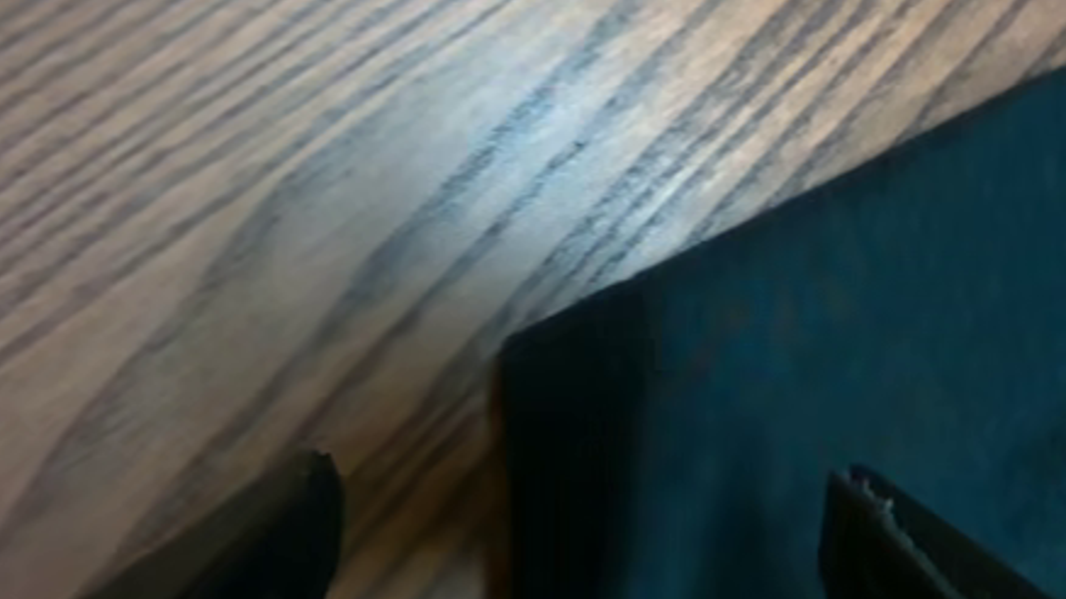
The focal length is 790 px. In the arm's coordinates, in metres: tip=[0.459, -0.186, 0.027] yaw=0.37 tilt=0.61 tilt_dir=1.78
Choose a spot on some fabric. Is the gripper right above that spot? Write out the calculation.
Fabric: at (1035, 322)
Where the gripper would land: (559, 454)
Gap right in the picture ~ 0.081 m
Gap up in the picture ~ 0.021 m
Picture right, in the arm's axes = (cos(yaw), sin(yaw)) = (cos(0.37), sin(0.37)) = (0.932, 0.362)
Picture up, in the arm's axes = (-sin(yaw), cos(yaw)) = (-0.362, 0.932)
Move = gap right * picture right + gap up * picture up = 0.081 * (0.932, 0.362) + 0.021 * (-0.362, 0.932) = (0.068, 0.049) m
Goal = tip + move = (0.459, -0.186) + (0.068, 0.049) = (0.527, -0.137) m
Distance to move = sqrt(0.068**2 + 0.049**2) = 0.084 m
Lined up (within 0.02 m)? 0.084 >= 0.02, so no
